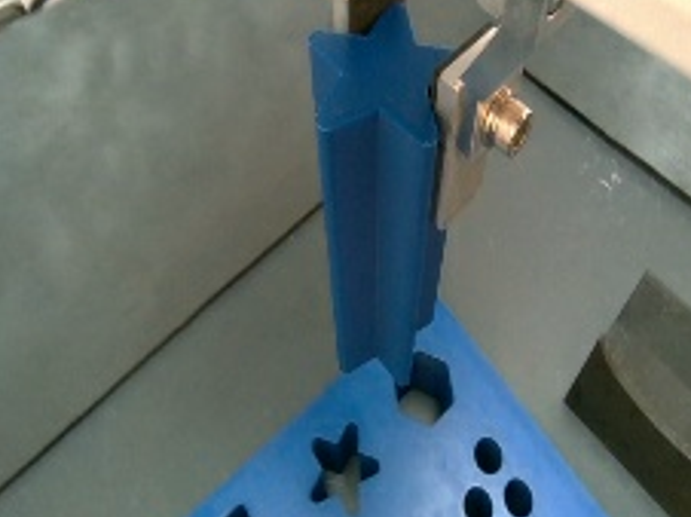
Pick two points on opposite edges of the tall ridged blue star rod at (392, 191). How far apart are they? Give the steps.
Actual span ≈ 3.1 cm
Opposite edges: (321, 197), (437, 188)
Apparent span = √((437 − 321)² + (197 − 188)²) = 116 px
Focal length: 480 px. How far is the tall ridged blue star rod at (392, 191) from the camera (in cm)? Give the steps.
Distance = focal length × actual span ÷ apparent span = 480 × 3.1 ÷ 116 = 12.8 cm
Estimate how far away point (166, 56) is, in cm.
38.8
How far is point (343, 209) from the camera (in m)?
0.134
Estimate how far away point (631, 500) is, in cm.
34.8
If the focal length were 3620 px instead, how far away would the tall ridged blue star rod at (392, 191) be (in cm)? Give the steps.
Distance = focal length × actual span ÷ apparent span = 3620 × 3.1 ÷ 116 = 96.7 cm
